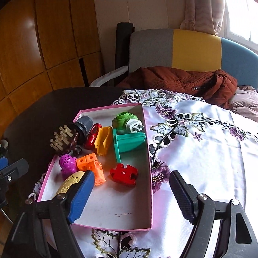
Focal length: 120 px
> Give me the range from the camera to point (x=57, y=170). Report lengths in meters.
0.213
> does the red plastic jigsaw-shaped block located at (x=124, y=174) sit further than 0.5 metres away from the lens
No.
> Find the depth of point (x=204, y=164). Report lengths in meters.
0.199
> Who's farther from the camera here, point (x=109, y=88) or point (x=228, y=186)?
point (x=109, y=88)
> Would you say point (x=112, y=169) is behind point (x=100, y=219), depth-wise, from the camera's view?
Yes.
> distance from point (x=190, y=132) to the red plastic jigsaw-shaped block located at (x=124, y=174) (meters)?
0.183
